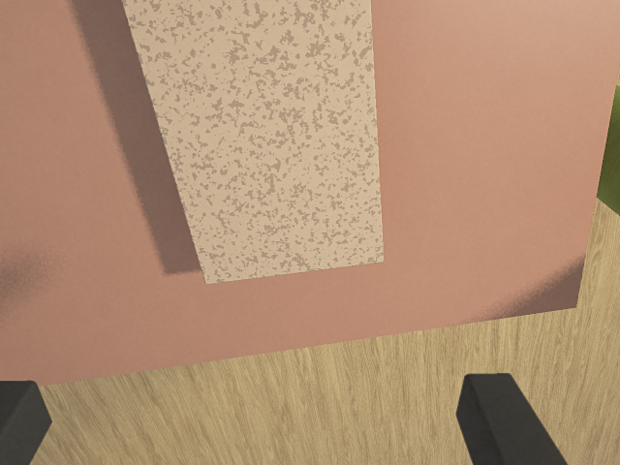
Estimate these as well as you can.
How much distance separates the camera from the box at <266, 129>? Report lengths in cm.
24.4
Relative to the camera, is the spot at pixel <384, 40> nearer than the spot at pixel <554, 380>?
yes
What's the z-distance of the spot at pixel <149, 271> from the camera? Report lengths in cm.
33.8
